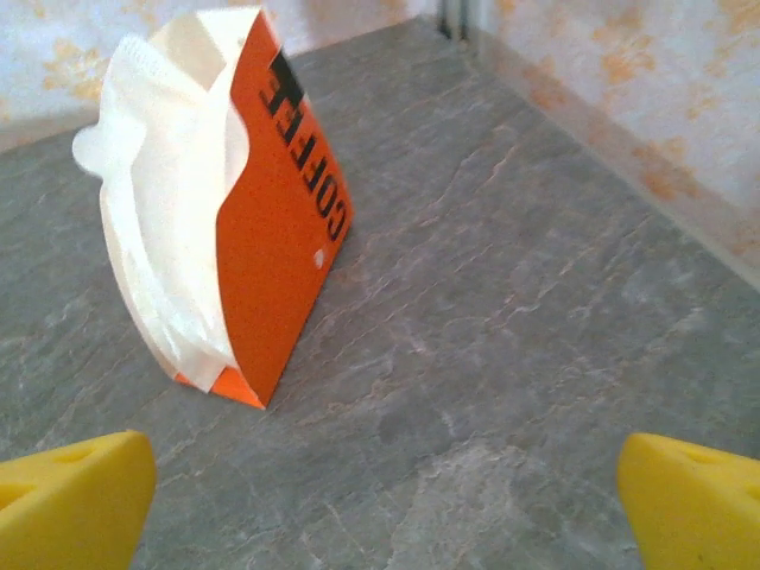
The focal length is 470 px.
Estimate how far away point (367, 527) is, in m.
0.189
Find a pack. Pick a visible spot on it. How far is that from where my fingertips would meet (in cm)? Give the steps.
Where the fingertips would meet: pixel (386, 455), depth: about 9.3 cm
Pack: pixel (279, 226), depth: about 21.2 cm
Ahead = object depth - fingertip depth = 21.2 - 9.3 = 11.9 cm
Right of the fingertips: about -4.8 cm
Down from the fingertips: about -6.0 cm
Total distance = sqrt(ahead^2 + right^2 + down^2) = sqrt(11.9^2 + (-4.8)^2 + (-6.0)^2) = 14.2 cm
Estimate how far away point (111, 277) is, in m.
0.289
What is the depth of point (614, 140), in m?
0.364
